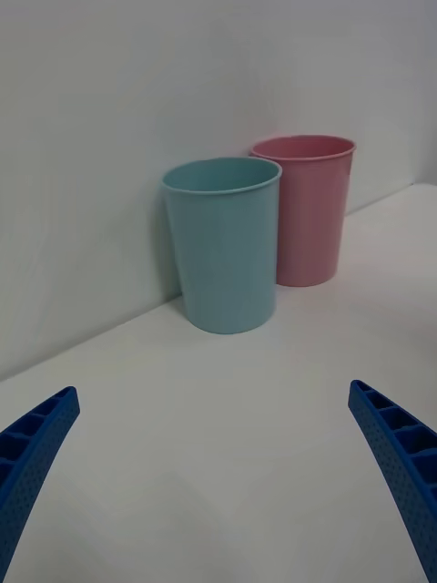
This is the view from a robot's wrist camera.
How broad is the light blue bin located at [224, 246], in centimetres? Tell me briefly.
Maybe 15 centimeters.
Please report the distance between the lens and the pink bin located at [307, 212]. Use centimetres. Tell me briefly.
About 55 centimeters from the camera.
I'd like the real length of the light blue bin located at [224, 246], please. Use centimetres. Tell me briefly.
Approximately 27 centimeters.
